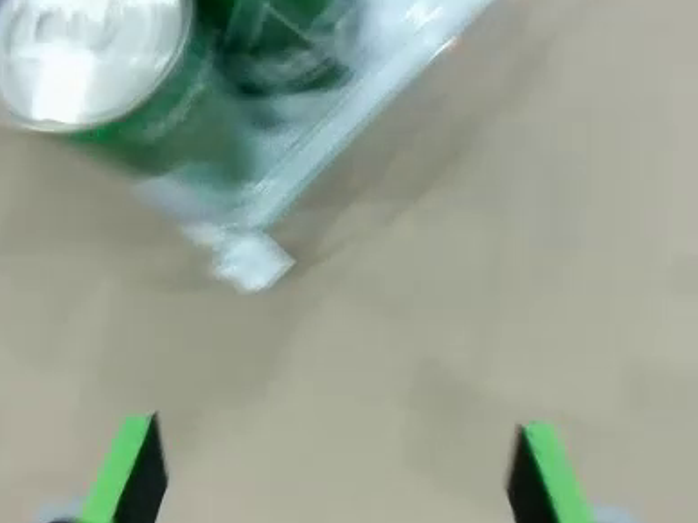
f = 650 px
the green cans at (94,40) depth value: 5.5 inches
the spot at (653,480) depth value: 10.3 inches
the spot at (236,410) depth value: 10.8 inches
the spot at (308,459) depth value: 10.7 inches
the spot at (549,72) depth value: 10.9 inches
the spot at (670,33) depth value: 10.9 inches
